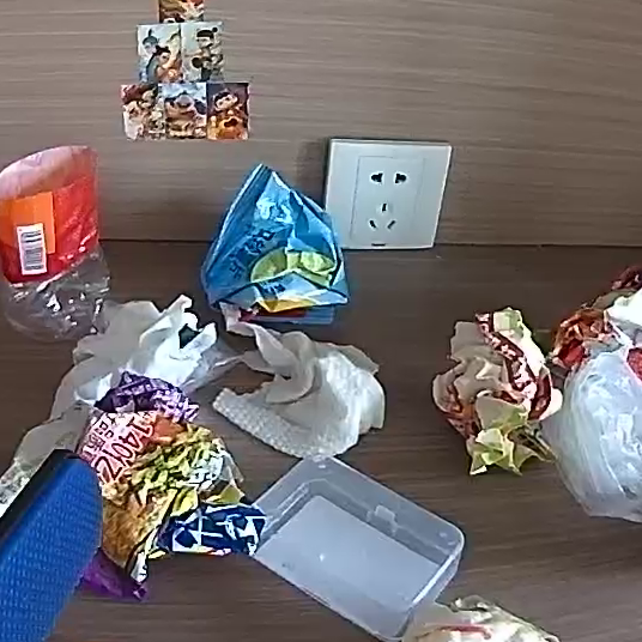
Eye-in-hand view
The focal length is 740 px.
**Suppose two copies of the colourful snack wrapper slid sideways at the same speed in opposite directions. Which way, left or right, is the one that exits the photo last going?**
right

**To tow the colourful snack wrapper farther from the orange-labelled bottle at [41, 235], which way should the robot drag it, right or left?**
right

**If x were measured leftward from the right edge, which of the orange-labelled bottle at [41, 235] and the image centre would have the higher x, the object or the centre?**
the object

